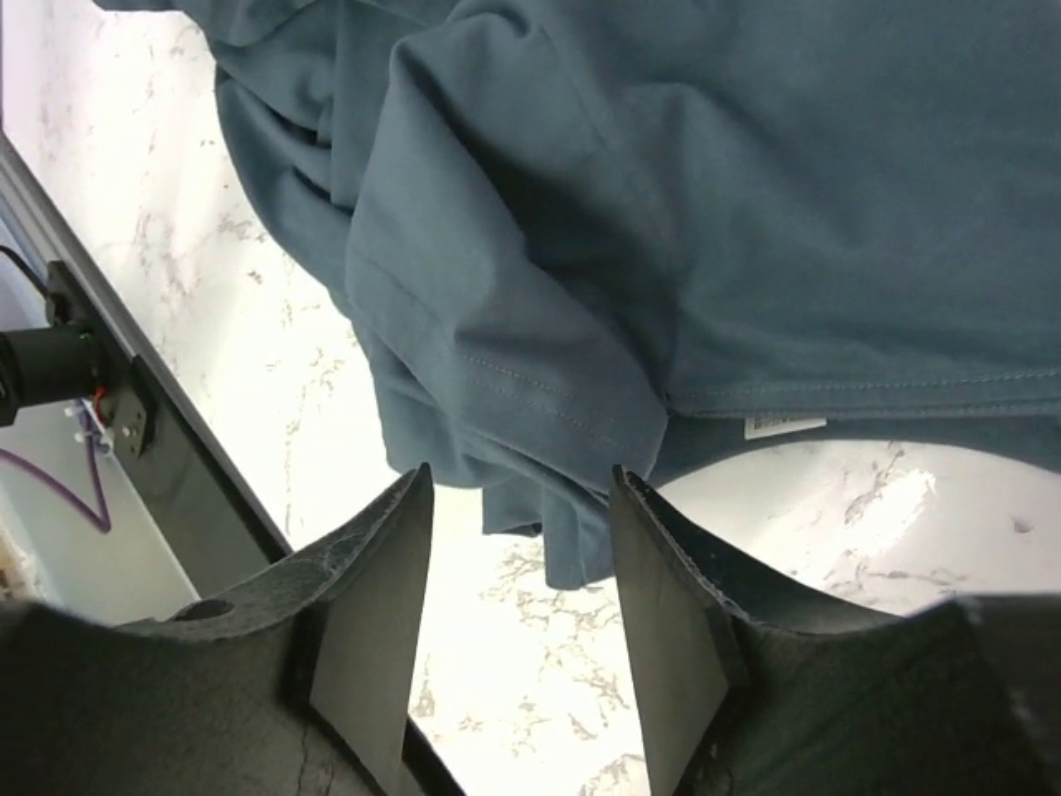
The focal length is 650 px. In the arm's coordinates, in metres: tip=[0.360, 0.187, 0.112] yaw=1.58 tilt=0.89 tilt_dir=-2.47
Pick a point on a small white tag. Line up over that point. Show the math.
Small white tag: pixel (756, 427)
Going straight down, the gripper lands at: (623, 443)
Error right in the image ≈ 0.024 m
Error up in the image ≈ -0.001 m
Image right, in the arm's axes = (cos(yaw), sin(yaw)) = (cos(1.58), sin(1.58)) = (-0.009, 1.000)
Image up, in the arm's axes = (-sin(yaw), cos(yaw)) = (-1.000, -0.009)
Move = error right × image right + error up × image up = 0.024 × (-0.009, 1.000) + (-0.001) × (-1.000, -0.009) = (0.001, 0.024) m
New position = tip + move = (0.360, 0.187) + (0.001, 0.024) = (0.361, 0.211) m
Length of the move = √(0.001² + 0.024²) = 0.024 m
Lined up to begin with (within 0.02 m)? 0.024 ≥ 0.02, so no
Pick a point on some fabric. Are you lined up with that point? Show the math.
Fabric: pixel (609, 231)
Going straight down, the gripper lands at: (623, 443)
Error right in the image ≈ -0.024 m
Error up in the image ≈ 0.061 m
Image right, in the arm's axes = (cos(yaw), sin(yaw)) = (cos(1.58), sin(1.58)) = (-0.009, 1.000)
Image up, in the arm's axes = (-sin(yaw), cos(yaw)) = (-1.000, -0.009)
Move = error right × image right + error up × image up = -0.024 × (-0.009, 1.000) + 0.061 × (-1.000, -0.009) = (-0.061, -0.025) m
New position = tip + move = (0.360, 0.187) + (-0.061, -0.025) = (0.299, 0.162) m
Length of the move = √((-0.061)² + (-0.025)²) = 0.066 m
Lined up (within 0.02 m)? 0.066 ≥ 0.02, so no
